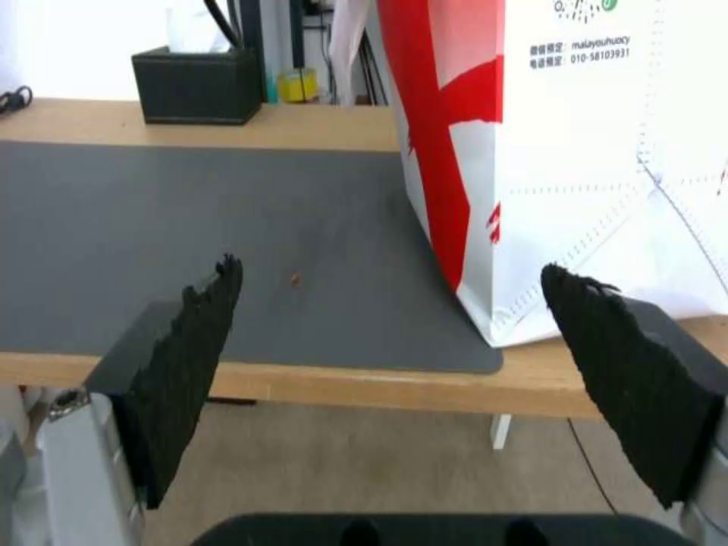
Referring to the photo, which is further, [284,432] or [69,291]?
[284,432]

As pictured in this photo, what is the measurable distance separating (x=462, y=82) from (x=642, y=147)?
125mm

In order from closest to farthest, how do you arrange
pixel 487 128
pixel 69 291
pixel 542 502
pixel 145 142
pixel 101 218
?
pixel 487 128, pixel 69 291, pixel 101 218, pixel 145 142, pixel 542 502

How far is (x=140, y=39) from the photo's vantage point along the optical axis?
0.828 meters

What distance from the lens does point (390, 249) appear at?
1.394 feet

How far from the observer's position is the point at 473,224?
0.279 m

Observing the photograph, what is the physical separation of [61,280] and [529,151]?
0.456 m

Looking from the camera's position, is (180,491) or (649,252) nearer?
(649,252)

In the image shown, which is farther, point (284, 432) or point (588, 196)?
point (284, 432)

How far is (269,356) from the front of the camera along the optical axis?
31.6cm

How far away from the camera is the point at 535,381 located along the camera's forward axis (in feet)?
0.957

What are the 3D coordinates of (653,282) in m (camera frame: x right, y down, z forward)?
(0.219, 0.005, 0.273)

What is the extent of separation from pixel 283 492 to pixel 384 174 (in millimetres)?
928

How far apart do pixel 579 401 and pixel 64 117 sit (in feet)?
3.148

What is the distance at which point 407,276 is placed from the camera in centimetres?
39.1

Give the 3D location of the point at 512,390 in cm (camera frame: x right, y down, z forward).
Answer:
(11.7, 6.9, 28.7)

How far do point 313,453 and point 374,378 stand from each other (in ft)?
3.522

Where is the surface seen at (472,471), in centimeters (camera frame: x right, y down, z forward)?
(36.5, 49.5, 121.9)

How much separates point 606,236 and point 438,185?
12.5 centimetres

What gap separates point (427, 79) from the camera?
27.3 cm

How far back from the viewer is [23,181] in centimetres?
53.8

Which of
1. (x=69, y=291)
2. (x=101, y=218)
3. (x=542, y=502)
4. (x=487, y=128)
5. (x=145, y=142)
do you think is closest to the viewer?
(x=487, y=128)

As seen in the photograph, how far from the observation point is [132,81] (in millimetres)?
865
